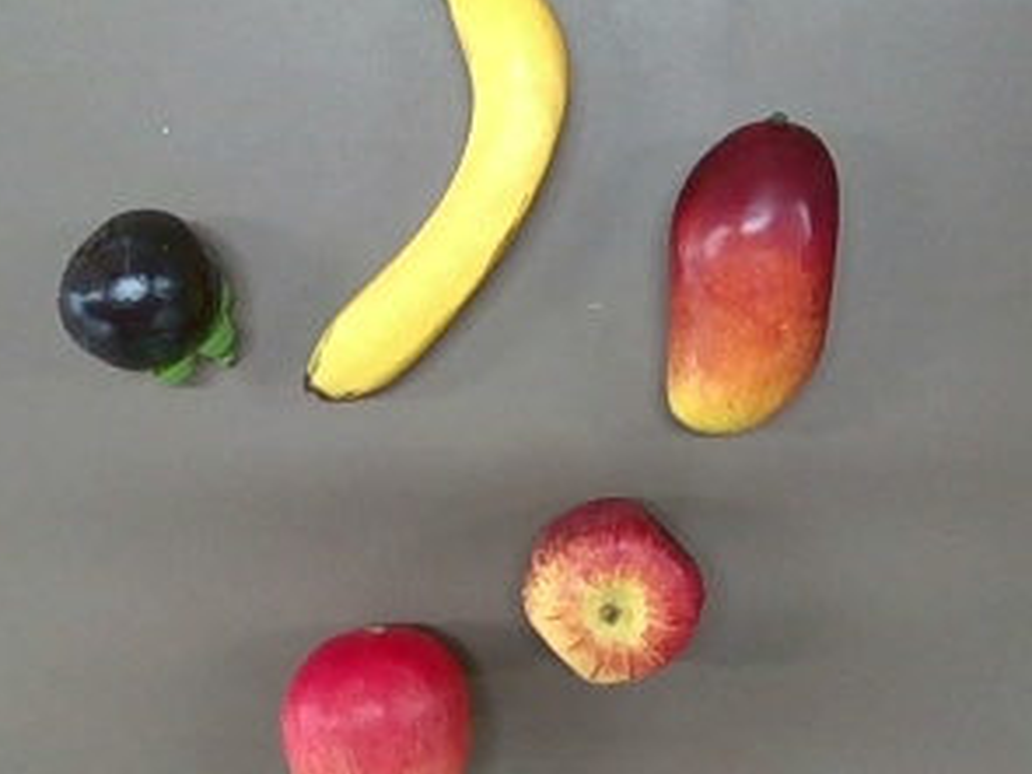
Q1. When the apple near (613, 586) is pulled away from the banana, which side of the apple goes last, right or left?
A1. left

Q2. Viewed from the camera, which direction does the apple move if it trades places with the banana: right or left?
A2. left

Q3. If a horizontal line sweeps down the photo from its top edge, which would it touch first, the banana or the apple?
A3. the banana

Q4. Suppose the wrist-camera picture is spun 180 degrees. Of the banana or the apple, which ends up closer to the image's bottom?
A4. the banana

